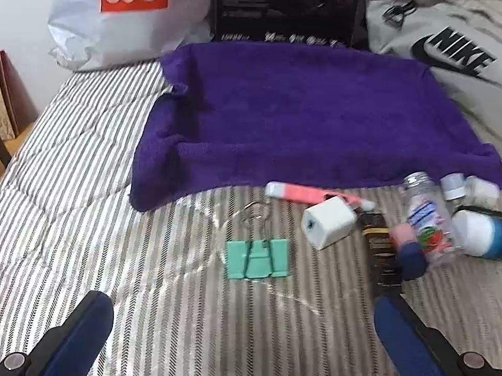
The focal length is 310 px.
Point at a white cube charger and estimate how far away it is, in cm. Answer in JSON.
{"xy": [326, 228], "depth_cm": 21.3}
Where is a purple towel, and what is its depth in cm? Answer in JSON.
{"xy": [300, 115], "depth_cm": 32.2}
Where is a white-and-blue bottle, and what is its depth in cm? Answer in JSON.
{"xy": [489, 240], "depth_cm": 20.0}
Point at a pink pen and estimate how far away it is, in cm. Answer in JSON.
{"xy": [300, 194], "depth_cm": 24.6}
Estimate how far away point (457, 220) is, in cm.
22.2
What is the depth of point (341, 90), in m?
0.36
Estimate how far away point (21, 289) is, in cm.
19.8
